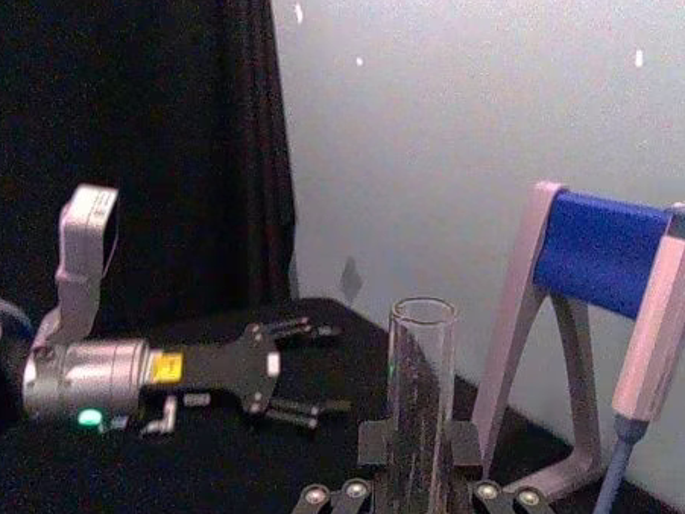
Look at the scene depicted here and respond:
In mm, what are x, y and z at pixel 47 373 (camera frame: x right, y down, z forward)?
(-203, 80, 430)

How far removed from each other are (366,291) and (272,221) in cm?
26.7

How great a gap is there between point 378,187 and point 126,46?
1.503 feet

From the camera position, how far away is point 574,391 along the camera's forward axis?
0.497 meters

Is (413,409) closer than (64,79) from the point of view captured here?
Yes

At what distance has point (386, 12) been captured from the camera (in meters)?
0.739

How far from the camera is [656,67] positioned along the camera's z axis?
43.7cm

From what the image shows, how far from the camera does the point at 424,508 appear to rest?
0.144m

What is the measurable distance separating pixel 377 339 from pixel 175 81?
20.97 inches

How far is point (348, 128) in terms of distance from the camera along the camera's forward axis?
2.861 feet

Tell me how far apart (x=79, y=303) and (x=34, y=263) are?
2.066ft

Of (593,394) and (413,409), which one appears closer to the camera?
(413,409)

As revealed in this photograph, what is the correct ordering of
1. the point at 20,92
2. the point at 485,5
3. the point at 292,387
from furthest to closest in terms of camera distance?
1. the point at 20,92
2. the point at 292,387
3. the point at 485,5

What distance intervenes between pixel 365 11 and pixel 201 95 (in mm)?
357

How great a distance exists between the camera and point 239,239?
1100 mm

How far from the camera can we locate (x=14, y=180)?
90.6 centimetres

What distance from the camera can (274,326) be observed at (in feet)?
1.654

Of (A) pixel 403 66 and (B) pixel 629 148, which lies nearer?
(B) pixel 629 148

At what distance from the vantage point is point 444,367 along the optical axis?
137 mm

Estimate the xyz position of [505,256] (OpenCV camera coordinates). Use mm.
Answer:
(174, -1, 627)

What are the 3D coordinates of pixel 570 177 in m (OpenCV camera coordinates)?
(0.209, -0.073, 0.531)

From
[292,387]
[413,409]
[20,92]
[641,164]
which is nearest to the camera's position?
[413,409]

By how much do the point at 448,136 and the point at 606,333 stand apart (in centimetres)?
28.3
